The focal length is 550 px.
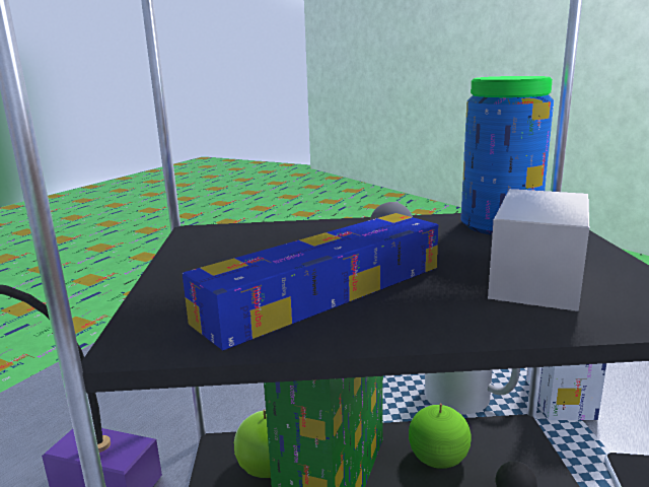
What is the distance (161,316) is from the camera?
378 mm

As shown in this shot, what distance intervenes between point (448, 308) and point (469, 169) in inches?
7.45

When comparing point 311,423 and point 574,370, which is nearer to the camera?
point 311,423

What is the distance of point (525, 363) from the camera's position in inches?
12.78

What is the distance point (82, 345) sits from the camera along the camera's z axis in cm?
225.7

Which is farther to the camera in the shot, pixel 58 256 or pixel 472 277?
pixel 472 277

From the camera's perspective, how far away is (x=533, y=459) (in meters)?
0.608

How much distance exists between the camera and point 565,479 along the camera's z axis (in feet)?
1.897

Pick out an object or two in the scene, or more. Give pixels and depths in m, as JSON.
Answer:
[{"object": "jar", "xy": [504, 143], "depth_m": 0.484}, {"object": "box", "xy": [539, 249], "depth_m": 0.361}]

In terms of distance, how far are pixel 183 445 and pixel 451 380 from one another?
1.120 feet

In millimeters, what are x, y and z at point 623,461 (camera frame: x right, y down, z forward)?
(330, 240, 607)

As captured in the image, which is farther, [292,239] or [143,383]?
[292,239]

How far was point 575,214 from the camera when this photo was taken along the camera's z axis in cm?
37.1

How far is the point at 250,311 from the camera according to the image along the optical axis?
1.102 feet

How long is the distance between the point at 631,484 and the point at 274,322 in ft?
1.522

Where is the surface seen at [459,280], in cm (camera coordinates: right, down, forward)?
(10.3, 2.8, 42.0)

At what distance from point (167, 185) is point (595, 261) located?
40.4 centimetres

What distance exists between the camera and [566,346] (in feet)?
1.059
